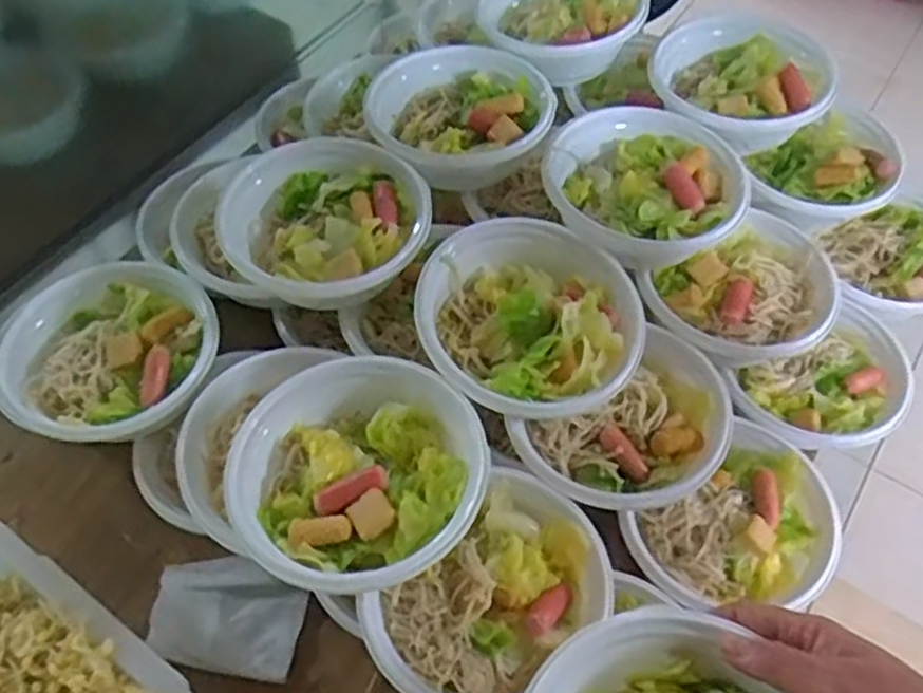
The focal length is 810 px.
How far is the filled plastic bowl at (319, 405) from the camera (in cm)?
52.3
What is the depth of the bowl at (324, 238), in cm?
64.1
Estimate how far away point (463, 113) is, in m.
0.681
